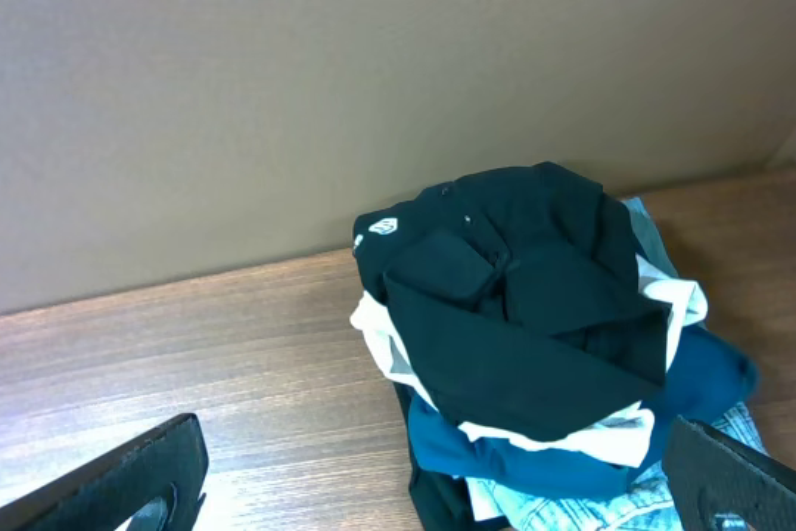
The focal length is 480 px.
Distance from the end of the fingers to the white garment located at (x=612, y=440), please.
24.0 cm
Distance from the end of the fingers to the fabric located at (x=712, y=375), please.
33.2 cm
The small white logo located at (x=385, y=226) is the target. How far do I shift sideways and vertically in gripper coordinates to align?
4.8 cm to the left and 5.6 cm down
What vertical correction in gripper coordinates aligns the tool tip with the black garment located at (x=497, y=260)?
6.7 cm down
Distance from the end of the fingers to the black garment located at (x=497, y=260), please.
25.0 cm
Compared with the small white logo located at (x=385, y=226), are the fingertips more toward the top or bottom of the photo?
bottom
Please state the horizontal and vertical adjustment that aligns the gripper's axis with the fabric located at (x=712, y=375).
19.9 cm to the right and 15.2 cm down
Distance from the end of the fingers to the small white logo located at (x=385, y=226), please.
28.8 cm
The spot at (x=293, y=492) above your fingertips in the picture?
no
